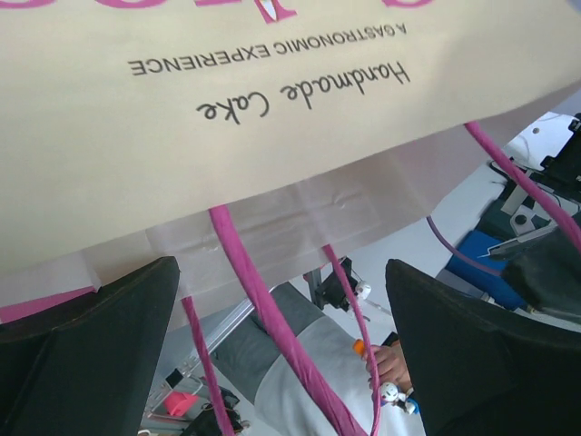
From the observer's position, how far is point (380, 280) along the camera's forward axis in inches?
93.76

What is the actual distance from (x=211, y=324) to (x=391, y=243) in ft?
6.39

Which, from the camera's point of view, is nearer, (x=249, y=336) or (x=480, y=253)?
(x=249, y=336)

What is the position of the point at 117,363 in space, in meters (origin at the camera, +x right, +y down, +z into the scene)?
(-0.046, 0.039, 0.097)

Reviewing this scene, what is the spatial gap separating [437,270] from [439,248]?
15.8cm

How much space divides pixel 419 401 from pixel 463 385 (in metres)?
0.03

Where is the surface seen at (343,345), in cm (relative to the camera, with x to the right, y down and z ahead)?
(18.7, 38.6, 110.5)

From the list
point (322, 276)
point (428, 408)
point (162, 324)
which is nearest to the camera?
point (428, 408)

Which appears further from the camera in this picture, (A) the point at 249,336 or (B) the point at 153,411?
(A) the point at 249,336

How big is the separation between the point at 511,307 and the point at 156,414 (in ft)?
7.19

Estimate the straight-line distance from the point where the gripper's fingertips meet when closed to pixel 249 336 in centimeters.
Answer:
104.4

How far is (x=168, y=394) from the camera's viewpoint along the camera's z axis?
765 millimetres

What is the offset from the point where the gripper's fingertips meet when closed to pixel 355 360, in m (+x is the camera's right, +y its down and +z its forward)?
(0.214, 0.391, 0.897)

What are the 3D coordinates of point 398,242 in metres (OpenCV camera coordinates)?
(0.804, 0.150, 2.476)

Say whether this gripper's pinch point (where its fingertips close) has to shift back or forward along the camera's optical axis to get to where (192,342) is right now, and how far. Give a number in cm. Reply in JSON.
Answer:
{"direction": "forward", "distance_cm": 59.0}

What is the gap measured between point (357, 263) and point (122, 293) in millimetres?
2416

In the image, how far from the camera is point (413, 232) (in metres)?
2.50

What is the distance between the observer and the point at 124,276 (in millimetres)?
116

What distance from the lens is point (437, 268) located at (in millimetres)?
2405

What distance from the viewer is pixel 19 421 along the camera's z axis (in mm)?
65

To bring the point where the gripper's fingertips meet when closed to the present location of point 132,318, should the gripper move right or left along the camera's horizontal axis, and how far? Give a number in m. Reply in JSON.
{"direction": "left", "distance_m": 0.044}

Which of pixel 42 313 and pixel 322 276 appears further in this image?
pixel 322 276

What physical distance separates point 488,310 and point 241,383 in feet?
3.77

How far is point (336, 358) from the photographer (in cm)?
106.6

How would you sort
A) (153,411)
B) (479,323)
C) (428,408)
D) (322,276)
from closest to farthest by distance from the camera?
(479,323), (428,408), (153,411), (322,276)

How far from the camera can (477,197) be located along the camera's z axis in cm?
260.0

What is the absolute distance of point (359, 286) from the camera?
1100 mm
